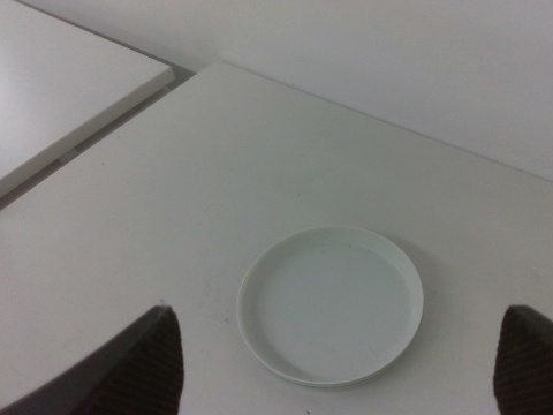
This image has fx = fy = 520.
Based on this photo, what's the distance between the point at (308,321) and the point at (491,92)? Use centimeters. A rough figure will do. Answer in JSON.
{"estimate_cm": 34}

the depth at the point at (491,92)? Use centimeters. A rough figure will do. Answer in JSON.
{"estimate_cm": 59}

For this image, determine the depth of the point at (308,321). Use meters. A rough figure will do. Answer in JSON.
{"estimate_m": 0.53}

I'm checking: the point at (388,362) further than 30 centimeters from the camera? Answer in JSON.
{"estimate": true}

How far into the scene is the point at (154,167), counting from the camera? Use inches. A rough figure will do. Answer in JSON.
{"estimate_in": 29}

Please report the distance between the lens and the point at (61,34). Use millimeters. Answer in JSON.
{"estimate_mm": 1069}

